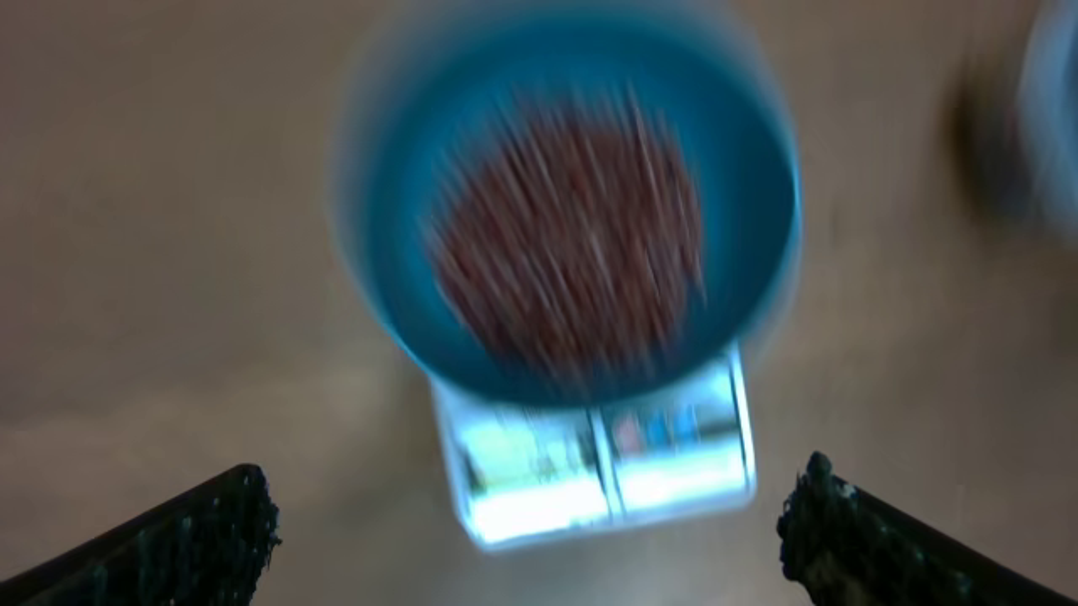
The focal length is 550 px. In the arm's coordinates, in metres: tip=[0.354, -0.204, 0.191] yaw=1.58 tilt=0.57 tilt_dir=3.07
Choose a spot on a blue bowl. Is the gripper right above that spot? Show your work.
Blue bowl: at (388, 288)
Spot straight below the gripper: (521, 413)
Error right in the image ≈ -0.051 m
Error up in the image ≈ 0.051 m
Image right, in the arm's axes = (cos(yaw), sin(yaw)) = (cos(1.58), sin(1.58)) = (-0.009, 1.000)
Image up, in the arm's axes = (-sin(yaw), cos(yaw)) = (-1.000, -0.009)
Move = error right × image right + error up × image up = -0.051 × (-0.009, 1.000) + 0.051 × (-1.000, -0.009) = (-0.051, -0.051) m
New position = tip + move = (0.354, -0.204) + (-0.051, -0.051) = (0.303, -0.255) m
Length of the move = √((-0.051)² + (-0.051)²) = 0.072 m
Lined up (within 0.02 m)? 0.072 ≥ 0.02, so no
